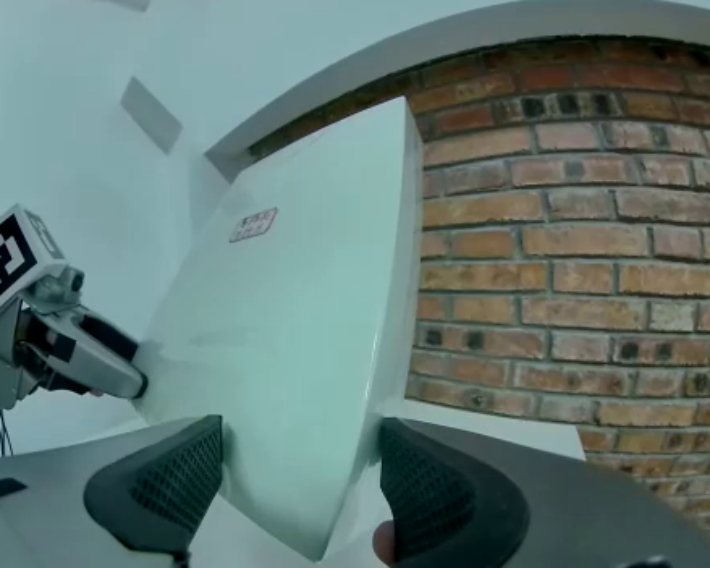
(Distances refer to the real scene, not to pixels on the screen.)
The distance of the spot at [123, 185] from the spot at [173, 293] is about 24 inches.
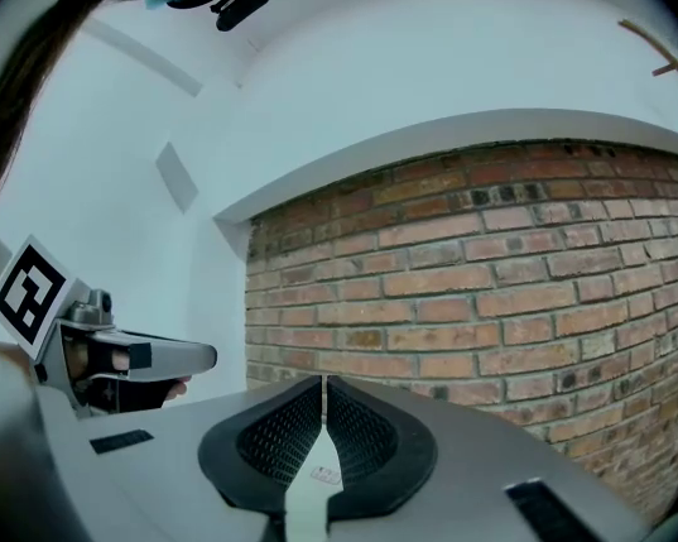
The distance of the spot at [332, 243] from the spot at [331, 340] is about 10 inches.
